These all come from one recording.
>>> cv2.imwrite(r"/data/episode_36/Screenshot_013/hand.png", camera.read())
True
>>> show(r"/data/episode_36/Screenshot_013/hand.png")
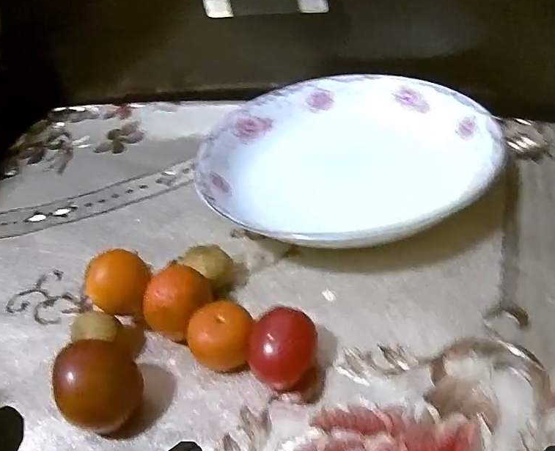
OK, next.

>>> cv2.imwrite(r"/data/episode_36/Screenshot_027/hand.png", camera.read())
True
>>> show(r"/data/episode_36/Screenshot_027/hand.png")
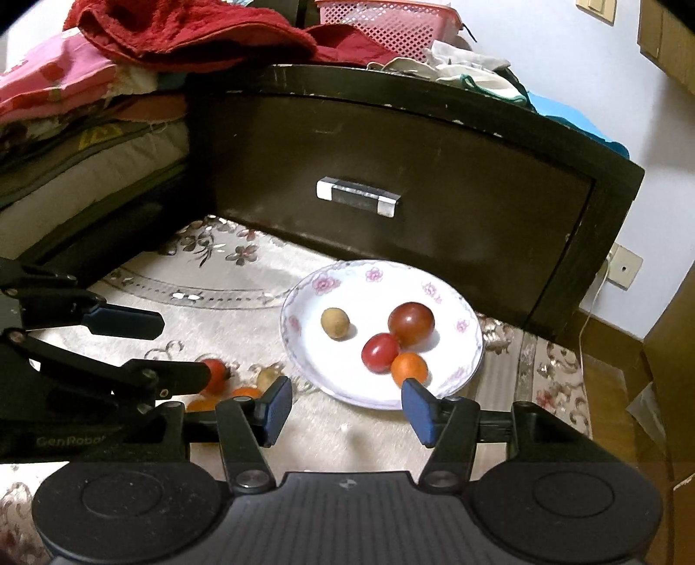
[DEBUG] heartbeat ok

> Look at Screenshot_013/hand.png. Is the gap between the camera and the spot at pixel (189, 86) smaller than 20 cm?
No
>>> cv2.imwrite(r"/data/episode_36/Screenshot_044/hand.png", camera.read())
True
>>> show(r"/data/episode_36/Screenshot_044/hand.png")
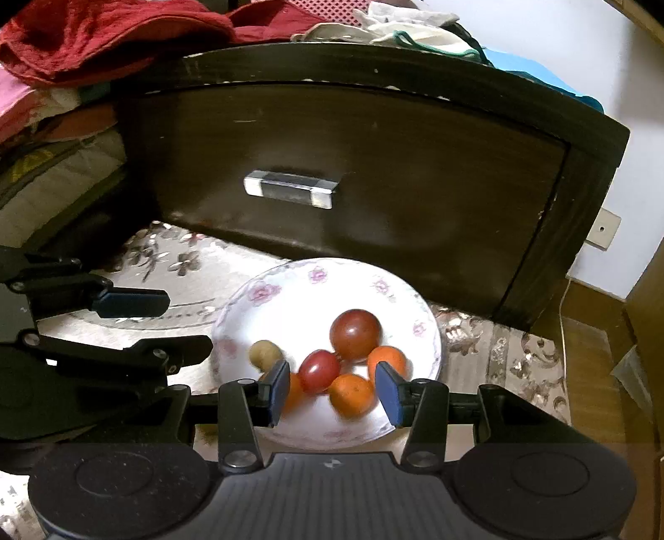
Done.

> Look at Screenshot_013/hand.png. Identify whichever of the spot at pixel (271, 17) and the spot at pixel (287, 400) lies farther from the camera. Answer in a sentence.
Out of the spot at pixel (271, 17) and the spot at pixel (287, 400), the one further from the camera is the spot at pixel (271, 17).
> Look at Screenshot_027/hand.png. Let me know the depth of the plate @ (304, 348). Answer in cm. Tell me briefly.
The plate @ (304, 348) sits 26.7 cm from the camera.
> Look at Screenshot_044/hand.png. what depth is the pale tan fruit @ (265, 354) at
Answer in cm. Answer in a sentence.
The distance from the camera to the pale tan fruit @ (265, 354) is 22.0 cm.
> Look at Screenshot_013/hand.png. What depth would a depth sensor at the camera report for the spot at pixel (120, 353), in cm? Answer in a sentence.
The photo places the spot at pixel (120, 353) at a depth of 21.9 cm.
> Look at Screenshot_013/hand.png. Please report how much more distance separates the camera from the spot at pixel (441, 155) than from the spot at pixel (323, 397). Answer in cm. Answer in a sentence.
Compared with the spot at pixel (323, 397), the spot at pixel (441, 155) is farther from the lens by 10.6 cm.
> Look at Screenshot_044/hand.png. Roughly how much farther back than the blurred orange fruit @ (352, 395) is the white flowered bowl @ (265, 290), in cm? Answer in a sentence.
Seen from the camera, the white flowered bowl @ (265, 290) lies further off than the blurred orange fruit @ (352, 395) by about 8.4 cm.
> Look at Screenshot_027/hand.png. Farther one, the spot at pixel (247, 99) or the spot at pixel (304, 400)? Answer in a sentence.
Out of the spot at pixel (247, 99) and the spot at pixel (304, 400), the one further from the camera is the spot at pixel (247, 99).
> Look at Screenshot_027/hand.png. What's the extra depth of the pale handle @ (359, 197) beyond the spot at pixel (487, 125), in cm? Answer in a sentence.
Taking the spot at pixel (487, 125) as the reference, the pale handle @ (359, 197) is farther away by 8.2 cm.
